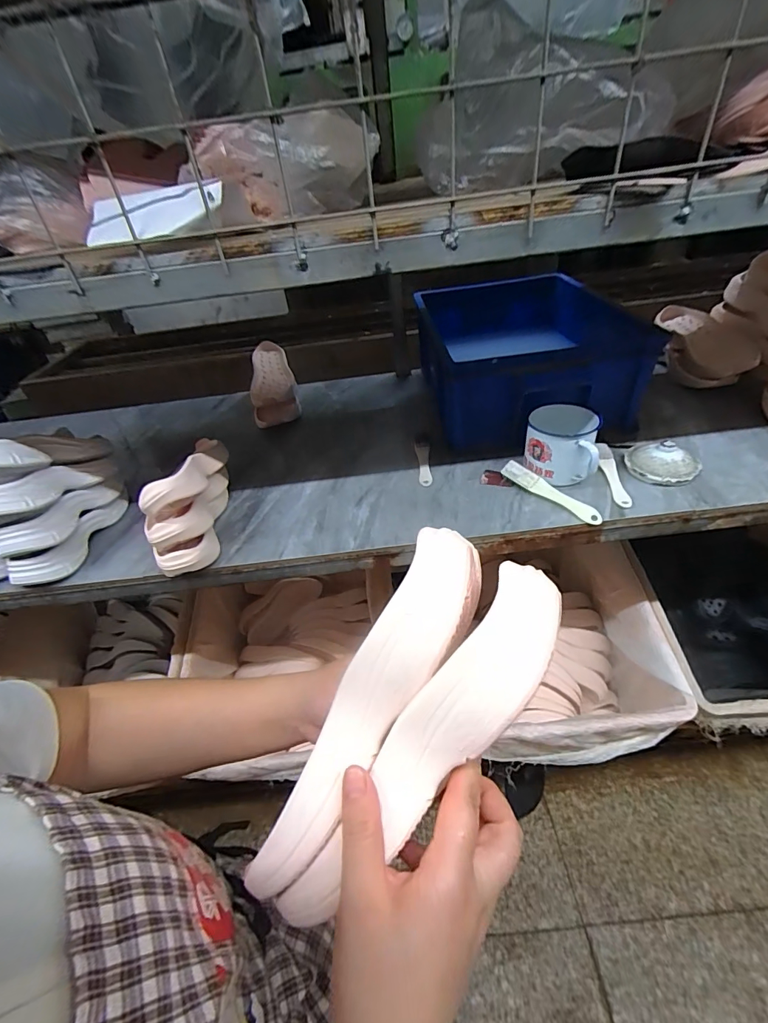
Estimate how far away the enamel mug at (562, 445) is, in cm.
66.6
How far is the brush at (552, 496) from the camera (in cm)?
64.7
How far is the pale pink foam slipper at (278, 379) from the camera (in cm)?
101.6
